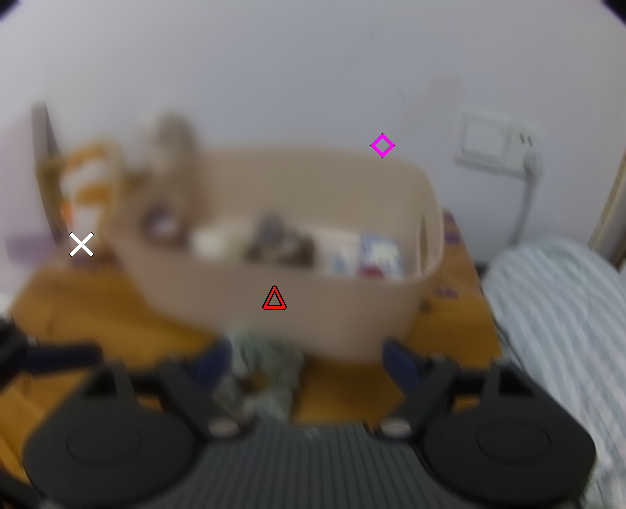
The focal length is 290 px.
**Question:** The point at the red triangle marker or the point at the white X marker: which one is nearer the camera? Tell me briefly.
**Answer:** Looks like the point at the red triangle marker.

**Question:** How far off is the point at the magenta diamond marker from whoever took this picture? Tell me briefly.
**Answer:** Roughly 392 millimeters from the viewpoint.

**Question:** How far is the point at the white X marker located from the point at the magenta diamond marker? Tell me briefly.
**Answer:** Just about 470 millimeters.

